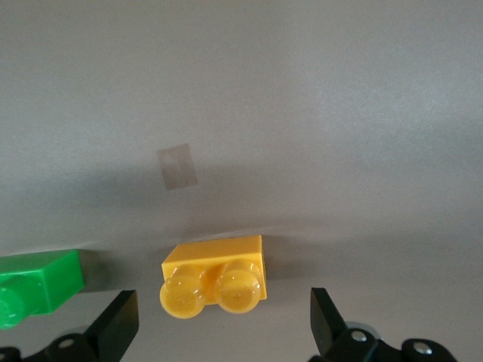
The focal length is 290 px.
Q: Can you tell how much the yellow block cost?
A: No, the photo can't show that.
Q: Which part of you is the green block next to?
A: The green block is next to the left finger of my gripper.
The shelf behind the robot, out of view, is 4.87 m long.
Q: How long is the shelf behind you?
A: 4.87 m
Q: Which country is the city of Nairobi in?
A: Nairobi is in Kenya.
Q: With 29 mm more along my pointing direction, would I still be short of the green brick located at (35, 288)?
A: No
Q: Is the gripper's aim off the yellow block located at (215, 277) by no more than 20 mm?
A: Yes
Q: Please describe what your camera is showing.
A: A yellow toy block and a partly visible green one sit on a plain grey surface, with two black gripper fingers at the bottom edge and a small faint brownish patch on the surface.
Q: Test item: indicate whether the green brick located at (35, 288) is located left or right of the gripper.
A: Left
